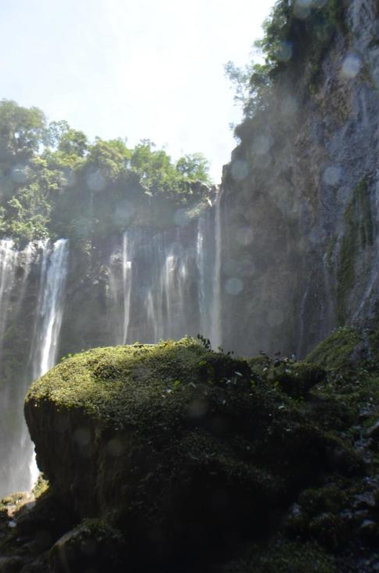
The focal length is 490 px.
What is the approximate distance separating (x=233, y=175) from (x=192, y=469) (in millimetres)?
18984

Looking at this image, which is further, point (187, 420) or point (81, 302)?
point (81, 302)

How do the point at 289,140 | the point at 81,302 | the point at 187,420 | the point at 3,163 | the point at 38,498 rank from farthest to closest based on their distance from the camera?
1. the point at 3,163
2. the point at 81,302
3. the point at 289,140
4. the point at 38,498
5. the point at 187,420

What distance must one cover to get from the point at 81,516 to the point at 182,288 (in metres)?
17.4

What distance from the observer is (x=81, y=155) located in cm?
3428

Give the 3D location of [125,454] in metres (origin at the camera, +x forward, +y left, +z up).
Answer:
(5.80, 0.77, -2.00)

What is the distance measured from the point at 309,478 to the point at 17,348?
1985cm

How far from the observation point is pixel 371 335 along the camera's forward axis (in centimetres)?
956

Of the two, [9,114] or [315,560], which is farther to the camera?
[9,114]

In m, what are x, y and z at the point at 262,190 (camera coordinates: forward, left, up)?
(20.93, -3.11, 4.12)

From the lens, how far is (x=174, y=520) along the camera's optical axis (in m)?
5.36

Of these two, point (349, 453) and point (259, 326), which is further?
point (259, 326)

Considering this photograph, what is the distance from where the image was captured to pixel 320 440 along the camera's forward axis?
6293 millimetres

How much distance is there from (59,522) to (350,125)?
1312 cm

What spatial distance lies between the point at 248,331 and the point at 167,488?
16.2 m

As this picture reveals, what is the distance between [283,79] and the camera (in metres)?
18.8

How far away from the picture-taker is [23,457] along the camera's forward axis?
21882mm

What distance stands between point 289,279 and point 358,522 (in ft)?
49.7

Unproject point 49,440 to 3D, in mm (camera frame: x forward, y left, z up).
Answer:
(7590, 2208, -2419)

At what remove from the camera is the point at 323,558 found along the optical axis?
481 cm

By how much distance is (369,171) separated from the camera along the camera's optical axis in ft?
43.0

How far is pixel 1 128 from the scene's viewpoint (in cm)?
3165

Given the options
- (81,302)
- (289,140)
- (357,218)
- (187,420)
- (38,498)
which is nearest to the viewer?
(187,420)
